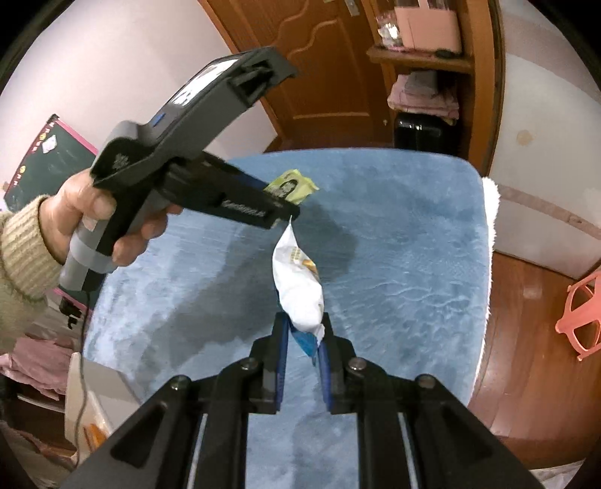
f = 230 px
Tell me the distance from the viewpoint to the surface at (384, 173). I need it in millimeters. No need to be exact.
242 mm
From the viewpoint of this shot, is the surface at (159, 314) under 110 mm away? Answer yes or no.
no
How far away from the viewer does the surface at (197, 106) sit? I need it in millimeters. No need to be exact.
86 mm
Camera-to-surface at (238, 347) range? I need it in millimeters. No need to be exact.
206 mm
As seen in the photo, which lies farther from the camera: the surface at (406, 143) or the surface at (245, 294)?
the surface at (406, 143)
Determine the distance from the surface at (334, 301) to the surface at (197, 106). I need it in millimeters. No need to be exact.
175 mm
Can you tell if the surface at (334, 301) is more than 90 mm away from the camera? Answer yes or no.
yes
